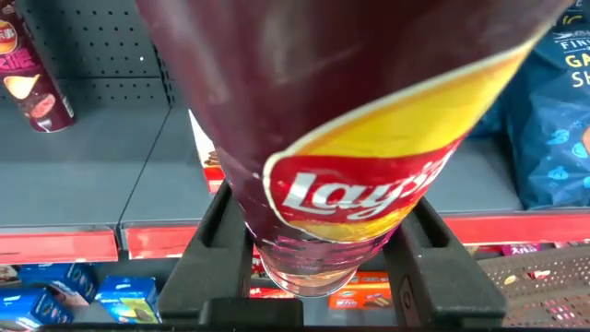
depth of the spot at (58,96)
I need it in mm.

Approximately 486mm.

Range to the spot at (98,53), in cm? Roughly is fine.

Roughly 52cm from the viewpoint.

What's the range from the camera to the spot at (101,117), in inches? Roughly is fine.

Somewhere near 21in.

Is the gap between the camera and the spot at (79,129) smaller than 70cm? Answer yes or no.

Yes

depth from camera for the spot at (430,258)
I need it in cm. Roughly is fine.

8cm from the camera.

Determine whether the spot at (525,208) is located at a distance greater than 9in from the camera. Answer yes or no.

Yes

